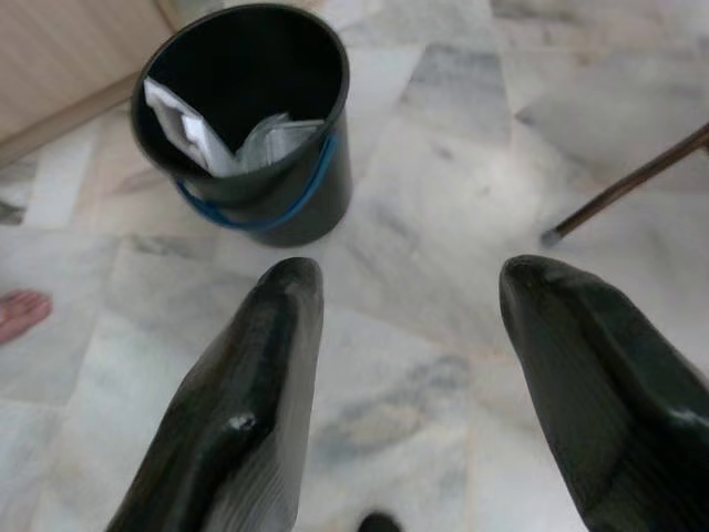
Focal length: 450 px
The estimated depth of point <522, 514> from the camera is 0.650 m.
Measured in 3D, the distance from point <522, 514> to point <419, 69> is 0.814 m.
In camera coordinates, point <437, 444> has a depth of 0.692 m.
